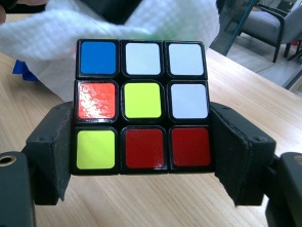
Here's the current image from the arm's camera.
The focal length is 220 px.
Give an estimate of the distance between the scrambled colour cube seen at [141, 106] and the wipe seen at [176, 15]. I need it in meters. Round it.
0.05

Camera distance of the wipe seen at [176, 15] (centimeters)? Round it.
11

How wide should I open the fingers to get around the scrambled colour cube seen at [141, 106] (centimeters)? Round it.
5

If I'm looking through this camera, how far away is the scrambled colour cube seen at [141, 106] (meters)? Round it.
0.09

